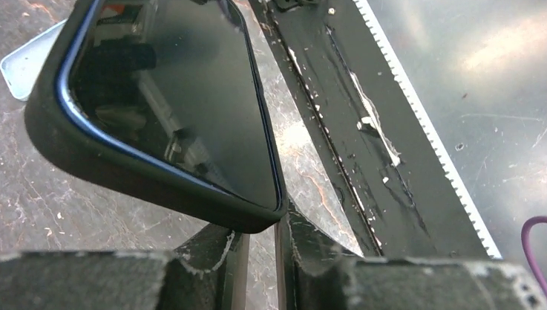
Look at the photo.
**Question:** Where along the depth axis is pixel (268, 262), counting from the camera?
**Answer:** I'd estimate 40.0 centimeters.

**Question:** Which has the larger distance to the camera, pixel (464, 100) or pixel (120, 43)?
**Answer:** Pixel (464, 100) is the farther one.

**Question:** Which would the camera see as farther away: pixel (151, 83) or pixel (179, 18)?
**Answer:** Pixel (179, 18) is further.

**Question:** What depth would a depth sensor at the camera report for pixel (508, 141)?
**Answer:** 40.8 centimeters, roughly.

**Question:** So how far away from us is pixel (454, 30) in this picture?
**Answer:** Maybe 43.6 centimeters.

